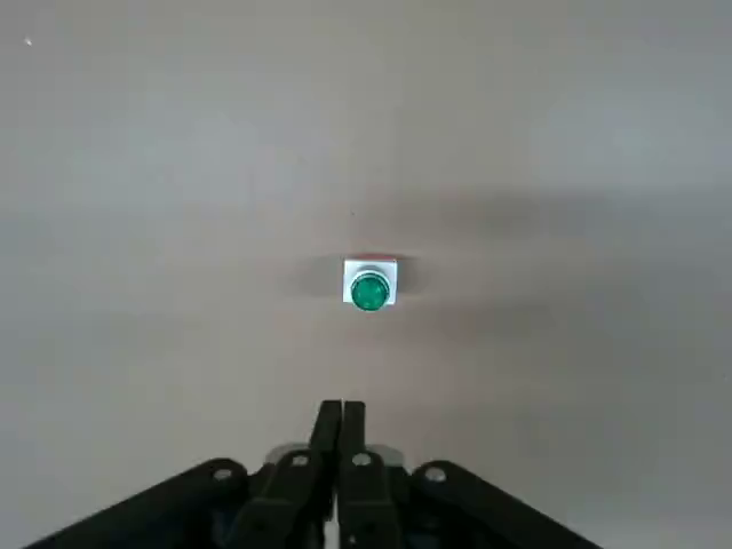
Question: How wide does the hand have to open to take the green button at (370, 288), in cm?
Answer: 2.4 centimeters

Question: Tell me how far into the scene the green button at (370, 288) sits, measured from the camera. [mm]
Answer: 289 millimeters

